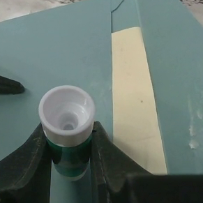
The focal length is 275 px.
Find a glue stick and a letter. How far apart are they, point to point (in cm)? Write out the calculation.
Glue stick: pixel (66, 116), depth ≈ 10.5 cm
Letter: pixel (133, 91), depth ≈ 16.5 cm
Gap in the image plane ≈ 3.8 cm
Depth gap = 16.5 - 10.5 = 6.0 cm
Straight-line distance = sqrt(gap in the image plane^2 + depth gap^2) = sqrt(3.8^2 + 6.0^2) = 7.1 cm
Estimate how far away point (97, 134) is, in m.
0.122
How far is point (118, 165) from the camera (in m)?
0.087
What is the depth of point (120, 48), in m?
0.175
